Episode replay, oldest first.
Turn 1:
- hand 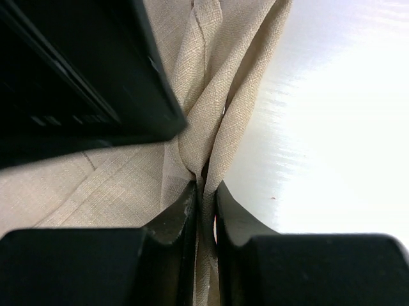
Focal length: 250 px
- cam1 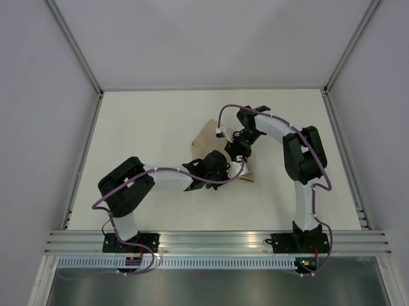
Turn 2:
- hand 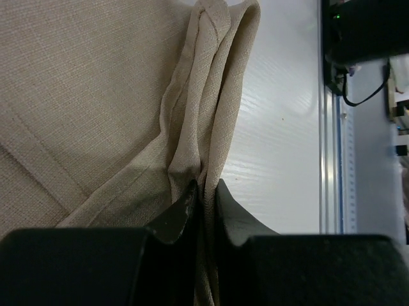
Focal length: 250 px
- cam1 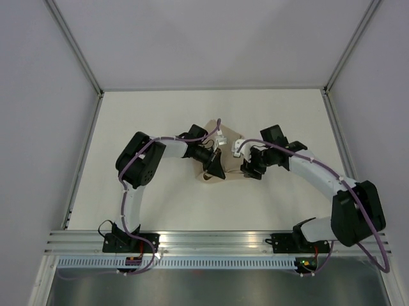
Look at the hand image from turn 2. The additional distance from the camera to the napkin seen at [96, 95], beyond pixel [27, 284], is 3.4 inches.
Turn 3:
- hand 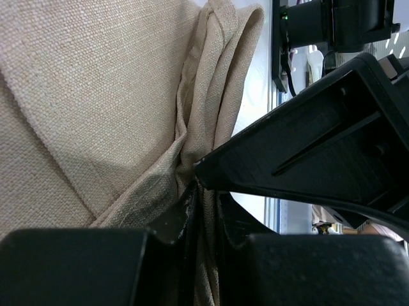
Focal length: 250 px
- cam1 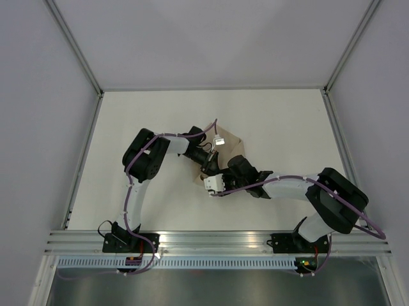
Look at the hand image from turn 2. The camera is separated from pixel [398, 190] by 26.6 inches.
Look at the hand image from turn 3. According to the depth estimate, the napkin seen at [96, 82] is 3.8 inches from the camera.
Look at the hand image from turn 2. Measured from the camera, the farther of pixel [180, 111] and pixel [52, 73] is pixel [180, 111].
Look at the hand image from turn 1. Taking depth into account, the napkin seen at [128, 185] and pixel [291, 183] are 4.1 inches apart.
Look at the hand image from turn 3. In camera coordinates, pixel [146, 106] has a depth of 4.8 inches.
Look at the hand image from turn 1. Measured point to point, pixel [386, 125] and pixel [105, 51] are 5.7 inches apart.
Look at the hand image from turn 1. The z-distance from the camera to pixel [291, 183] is 5.9 inches.
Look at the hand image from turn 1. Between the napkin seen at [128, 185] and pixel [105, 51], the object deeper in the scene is the napkin seen at [128, 185].
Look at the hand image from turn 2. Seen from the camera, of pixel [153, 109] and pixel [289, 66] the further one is pixel [289, 66].
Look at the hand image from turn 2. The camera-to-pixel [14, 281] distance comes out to 1.2 inches.
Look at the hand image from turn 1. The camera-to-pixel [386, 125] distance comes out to 5.4 inches.
